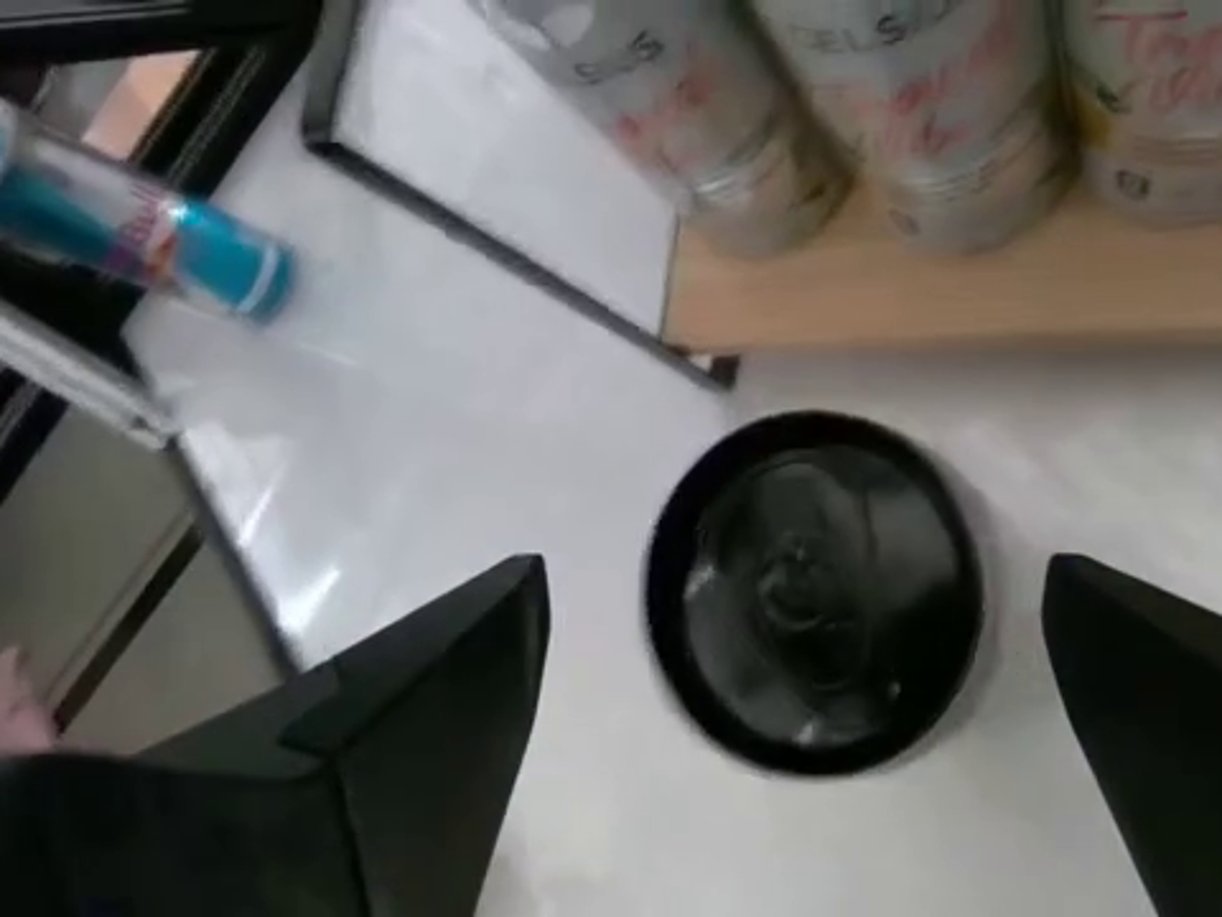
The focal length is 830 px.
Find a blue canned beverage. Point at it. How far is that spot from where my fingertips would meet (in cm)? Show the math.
Where the fingertips would meet: pixel (808, 594), depth: about 10.9 cm
Blue canned beverage: pixel (31, 182), depth: about 34.1 cm
Forward = object depth - fingertip depth = 34.1 - 10.9 = 23.2 cm
Right of the fingertips: about -30.2 cm
Down from the fingertips: about -13.2 cm
Straight-line distance = sqrt(forward^2 + right^2 + down^2) = sqrt(23.2^2 + (-30.2)^2 + (-13.2)^2) = 40.3 cm
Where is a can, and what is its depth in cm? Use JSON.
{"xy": [925, 72], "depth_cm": 16.3}
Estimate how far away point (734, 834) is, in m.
0.273
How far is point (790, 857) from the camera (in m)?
0.263
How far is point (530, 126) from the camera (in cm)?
39.1
